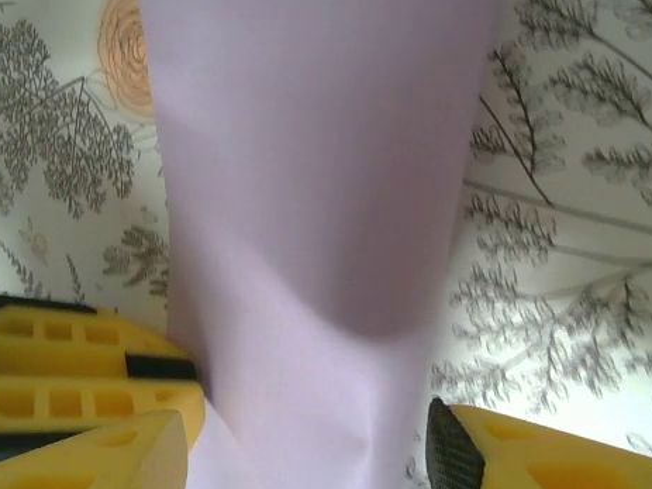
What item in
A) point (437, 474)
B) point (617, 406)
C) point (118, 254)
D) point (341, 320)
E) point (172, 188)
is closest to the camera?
point (437, 474)

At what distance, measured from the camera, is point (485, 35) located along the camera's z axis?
0.108 metres

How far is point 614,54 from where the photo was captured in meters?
0.100

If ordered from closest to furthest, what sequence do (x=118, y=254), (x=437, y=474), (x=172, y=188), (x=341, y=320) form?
(x=437, y=474), (x=341, y=320), (x=172, y=188), (x=118, y=254)

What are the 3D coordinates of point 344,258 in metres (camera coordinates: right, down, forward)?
(0.004, 0.003, 0.130)

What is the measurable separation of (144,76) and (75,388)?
8.8cm

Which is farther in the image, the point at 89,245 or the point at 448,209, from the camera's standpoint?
the point at 89,245

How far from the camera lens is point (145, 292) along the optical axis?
0.178 meters

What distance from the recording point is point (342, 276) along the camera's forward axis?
0.433 feet

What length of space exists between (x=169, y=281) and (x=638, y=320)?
12.5cm

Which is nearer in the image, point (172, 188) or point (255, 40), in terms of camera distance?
point (255, 40)

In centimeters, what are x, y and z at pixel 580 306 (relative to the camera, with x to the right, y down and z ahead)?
(5.1, 1.2, 11.3)

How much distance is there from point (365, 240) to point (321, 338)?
2.9 centimetres

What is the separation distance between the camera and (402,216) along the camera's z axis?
0.404ft

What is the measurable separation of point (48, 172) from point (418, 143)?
0.453 ft

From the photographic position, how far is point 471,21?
10.7 cm

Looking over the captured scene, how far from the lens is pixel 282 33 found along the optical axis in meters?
0.120

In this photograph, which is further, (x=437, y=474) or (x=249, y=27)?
(x=249, y=27)

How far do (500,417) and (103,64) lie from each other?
5.80 inches

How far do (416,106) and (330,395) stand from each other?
76 millimetres

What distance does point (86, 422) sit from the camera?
129 mm

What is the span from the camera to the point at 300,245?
135 mm

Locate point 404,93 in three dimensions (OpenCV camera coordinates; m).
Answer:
(0.016, -0.031, 0.114)
